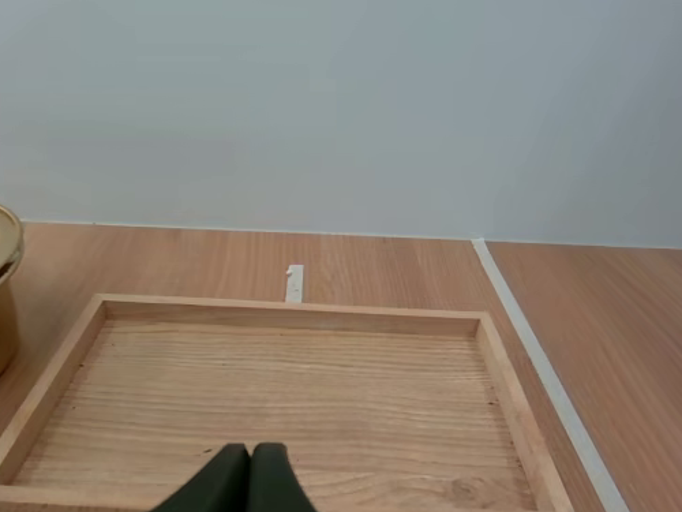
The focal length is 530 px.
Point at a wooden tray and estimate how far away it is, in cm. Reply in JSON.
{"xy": [398, 408], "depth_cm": 29.6}
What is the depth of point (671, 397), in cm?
32.3
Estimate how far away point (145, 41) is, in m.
0.39
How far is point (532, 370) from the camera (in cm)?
33.9
